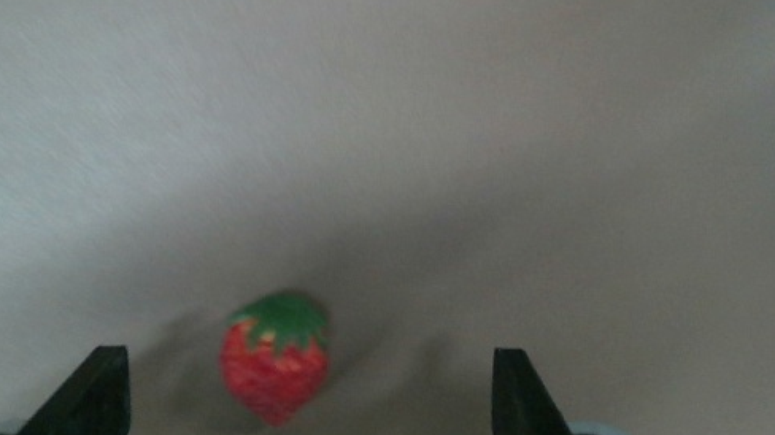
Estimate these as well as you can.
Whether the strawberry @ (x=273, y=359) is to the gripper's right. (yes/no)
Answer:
no
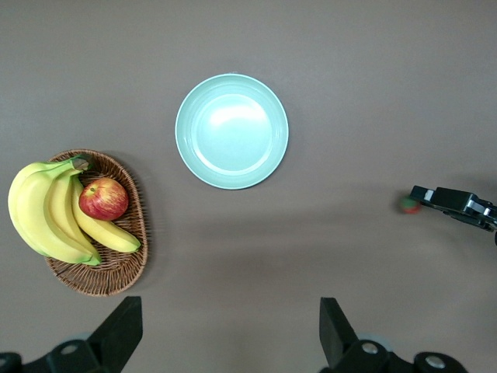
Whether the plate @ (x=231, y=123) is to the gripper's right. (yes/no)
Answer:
no
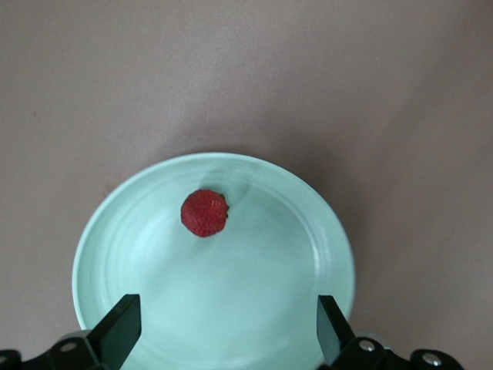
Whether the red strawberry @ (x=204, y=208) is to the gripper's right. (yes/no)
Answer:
no
